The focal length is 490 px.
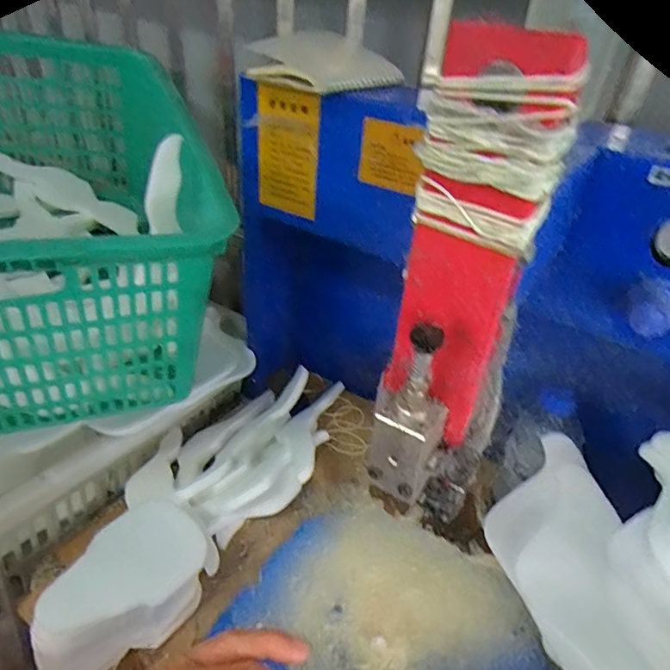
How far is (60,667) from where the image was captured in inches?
16.24

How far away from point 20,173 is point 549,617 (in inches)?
35.13

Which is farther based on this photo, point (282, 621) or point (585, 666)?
point (282, 621)

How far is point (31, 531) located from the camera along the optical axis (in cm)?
56.9

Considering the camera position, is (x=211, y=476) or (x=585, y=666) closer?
(x=585, y=666)

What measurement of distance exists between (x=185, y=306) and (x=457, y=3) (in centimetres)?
41.1

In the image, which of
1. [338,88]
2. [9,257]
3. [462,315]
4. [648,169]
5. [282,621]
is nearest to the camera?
[462,315]

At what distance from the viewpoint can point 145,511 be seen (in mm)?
483

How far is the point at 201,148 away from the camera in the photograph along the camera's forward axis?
50.4 centimetres

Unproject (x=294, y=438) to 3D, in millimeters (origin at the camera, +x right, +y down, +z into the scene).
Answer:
(-54, 136, 642)

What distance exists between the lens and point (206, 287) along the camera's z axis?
1.496 feet

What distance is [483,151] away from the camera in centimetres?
23.0

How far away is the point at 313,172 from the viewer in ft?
1.736

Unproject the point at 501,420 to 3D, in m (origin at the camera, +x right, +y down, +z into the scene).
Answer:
(0.218, 0.112, 0.641)

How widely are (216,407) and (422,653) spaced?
17.62 inches

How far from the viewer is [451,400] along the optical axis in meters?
0.310

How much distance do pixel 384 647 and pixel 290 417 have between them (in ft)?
1.006

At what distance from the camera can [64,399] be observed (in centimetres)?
47.6

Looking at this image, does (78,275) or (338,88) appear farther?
(338,88)

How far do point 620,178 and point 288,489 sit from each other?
0.453m

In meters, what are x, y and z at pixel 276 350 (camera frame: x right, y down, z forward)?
(-0.089, 0.024, 0.736)

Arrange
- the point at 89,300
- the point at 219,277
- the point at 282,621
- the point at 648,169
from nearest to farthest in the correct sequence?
the point at 648,169 < the point at 89,300 < the point at 282,621 < the point at 219,277

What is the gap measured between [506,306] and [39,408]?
1.446 feet
